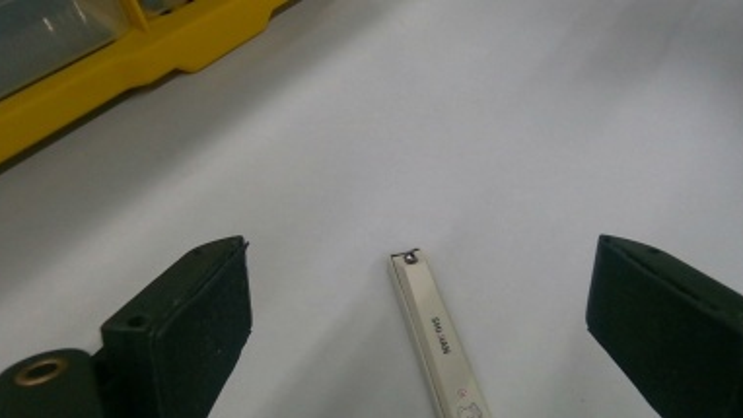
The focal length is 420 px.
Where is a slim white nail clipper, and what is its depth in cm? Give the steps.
Location: (448, 366)
Opposite edges: (421, 367), (465, 352)
Size in pixels = √((465 − 421)² + (367 − 352)²) = 46 px
Physical size ≈ 1.4 cm
Distance from the camera = focal length × physical size / size in pixels = 420 × 1.4 / 46 = 12.8 cm
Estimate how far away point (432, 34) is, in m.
0.24
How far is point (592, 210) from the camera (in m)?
0.17
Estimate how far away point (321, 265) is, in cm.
15.5
